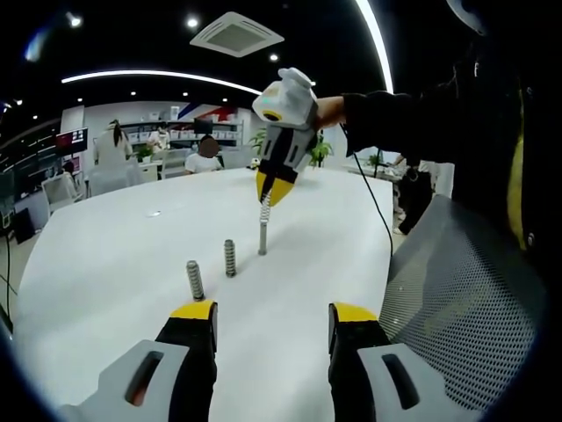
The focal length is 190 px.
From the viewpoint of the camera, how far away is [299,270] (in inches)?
11.61

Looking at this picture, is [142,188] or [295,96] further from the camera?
[142,188]

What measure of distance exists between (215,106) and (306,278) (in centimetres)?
678.5

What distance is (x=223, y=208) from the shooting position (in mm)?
552

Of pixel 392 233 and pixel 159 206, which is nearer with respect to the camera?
pixel 392 233

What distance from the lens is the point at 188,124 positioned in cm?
469.8

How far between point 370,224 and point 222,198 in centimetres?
51.1

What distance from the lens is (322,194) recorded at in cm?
80.4

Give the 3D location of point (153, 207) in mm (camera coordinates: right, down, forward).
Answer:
(-415, -35, 521)

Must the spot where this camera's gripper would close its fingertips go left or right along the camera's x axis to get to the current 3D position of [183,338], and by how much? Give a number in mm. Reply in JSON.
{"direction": "left", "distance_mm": 45}

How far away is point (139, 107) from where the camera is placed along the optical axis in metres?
3.546

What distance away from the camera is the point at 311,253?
34.5 cm

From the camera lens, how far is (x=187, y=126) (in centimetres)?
469.1

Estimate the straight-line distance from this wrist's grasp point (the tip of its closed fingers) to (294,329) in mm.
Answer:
99

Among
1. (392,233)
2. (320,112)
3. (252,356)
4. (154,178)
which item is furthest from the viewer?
(154,178)

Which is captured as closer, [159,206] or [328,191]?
[159,206]

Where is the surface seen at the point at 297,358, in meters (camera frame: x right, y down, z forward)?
(0.020, 0.142, 0.149)

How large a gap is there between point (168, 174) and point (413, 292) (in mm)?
3298

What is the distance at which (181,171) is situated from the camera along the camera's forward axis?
112.26 inches

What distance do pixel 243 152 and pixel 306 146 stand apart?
154.4 centimetres

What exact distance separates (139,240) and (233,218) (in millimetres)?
250

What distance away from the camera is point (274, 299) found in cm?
23.0

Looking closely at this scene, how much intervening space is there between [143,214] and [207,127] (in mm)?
4294

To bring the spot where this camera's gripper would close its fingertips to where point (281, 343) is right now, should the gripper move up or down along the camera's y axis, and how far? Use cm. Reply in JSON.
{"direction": "down", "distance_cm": 7.5}

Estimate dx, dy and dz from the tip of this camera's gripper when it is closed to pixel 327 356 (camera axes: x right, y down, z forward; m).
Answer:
(0.049, 0.085, 0.033)

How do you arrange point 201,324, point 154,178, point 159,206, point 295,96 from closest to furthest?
point 201,324 < point 295,96 < point 159,206 < point 154,178

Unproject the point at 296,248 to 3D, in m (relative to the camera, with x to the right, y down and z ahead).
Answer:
(0.037, 0.059, 0.360)
